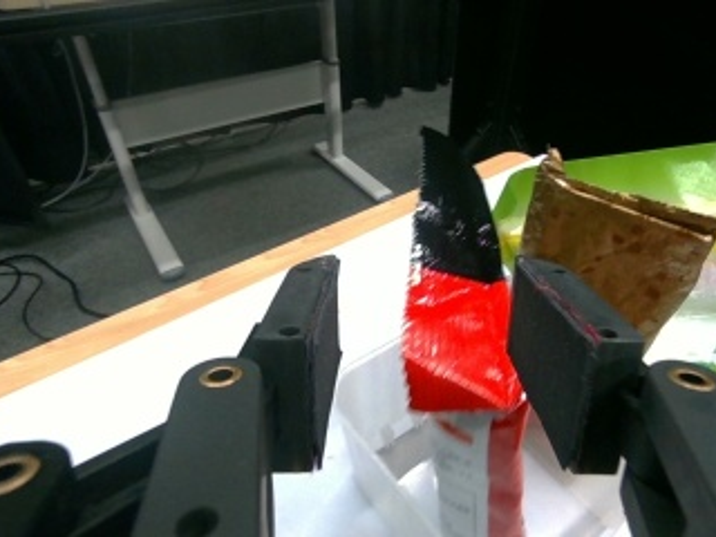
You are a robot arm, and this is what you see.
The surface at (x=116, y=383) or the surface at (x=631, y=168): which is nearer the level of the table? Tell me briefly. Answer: It's the surface at (x=116, y=383).
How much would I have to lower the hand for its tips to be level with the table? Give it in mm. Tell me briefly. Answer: The tips are 228 millimeters up.
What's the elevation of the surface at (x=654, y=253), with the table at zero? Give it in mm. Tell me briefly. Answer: It's 174 millimeters up.
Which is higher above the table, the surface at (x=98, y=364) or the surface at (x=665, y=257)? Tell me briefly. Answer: The surface at (x=665, y=257) is higher.
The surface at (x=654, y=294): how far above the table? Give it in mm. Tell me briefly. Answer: Its height is 154 millimeters.
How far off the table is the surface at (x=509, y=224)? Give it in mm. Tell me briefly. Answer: It's 128 millimeters up.
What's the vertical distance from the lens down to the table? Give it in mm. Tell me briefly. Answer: It's 308 millimeters up.
